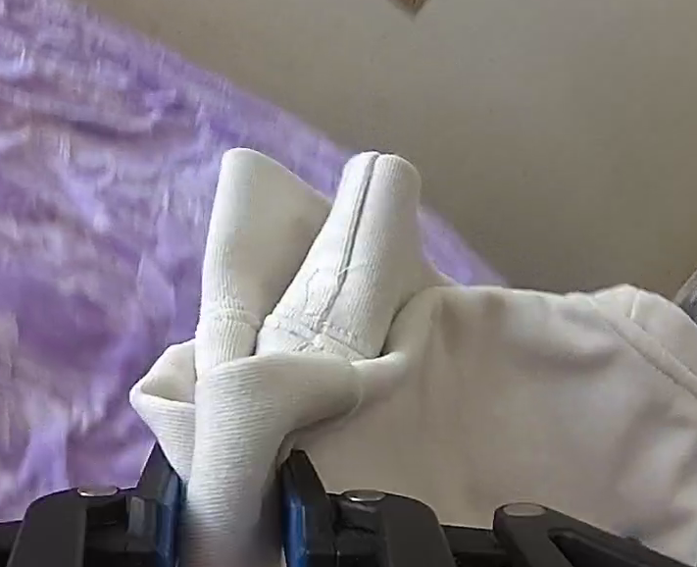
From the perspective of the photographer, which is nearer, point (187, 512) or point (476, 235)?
point (187, 512)

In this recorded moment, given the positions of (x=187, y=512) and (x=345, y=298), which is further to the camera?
(x=345, y=298)

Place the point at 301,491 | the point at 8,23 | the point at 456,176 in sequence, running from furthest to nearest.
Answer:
1. the point at 456,176
2. the point at 8,23
3. the point at 301,491

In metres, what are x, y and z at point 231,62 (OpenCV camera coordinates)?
(-0.320, -0.628, 1.995)

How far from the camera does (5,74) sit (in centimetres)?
69.7

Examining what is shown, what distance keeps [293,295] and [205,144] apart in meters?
0.926

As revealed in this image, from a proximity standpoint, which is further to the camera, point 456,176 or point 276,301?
point 456,176

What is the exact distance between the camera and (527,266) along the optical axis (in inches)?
105.88

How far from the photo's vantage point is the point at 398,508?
0.329 feet

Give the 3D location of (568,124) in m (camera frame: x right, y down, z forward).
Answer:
(0.773, -0.545, 2.429)

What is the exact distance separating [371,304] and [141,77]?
99.1cm

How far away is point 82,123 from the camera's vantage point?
775 mm

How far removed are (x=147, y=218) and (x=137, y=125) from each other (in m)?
0.245

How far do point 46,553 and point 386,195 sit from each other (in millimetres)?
128

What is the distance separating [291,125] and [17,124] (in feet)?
2.435

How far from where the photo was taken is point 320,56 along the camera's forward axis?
2.076 m

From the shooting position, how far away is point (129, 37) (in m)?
1.134

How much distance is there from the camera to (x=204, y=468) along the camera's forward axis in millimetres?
123

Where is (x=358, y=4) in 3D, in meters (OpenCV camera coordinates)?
(0.045, -0.809, 2.030)

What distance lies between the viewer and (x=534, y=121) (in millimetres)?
2393

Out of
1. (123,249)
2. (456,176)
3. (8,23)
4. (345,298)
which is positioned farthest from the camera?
(456,176)

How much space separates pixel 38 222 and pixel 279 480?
50.0 centimetres

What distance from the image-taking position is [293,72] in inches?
81.69
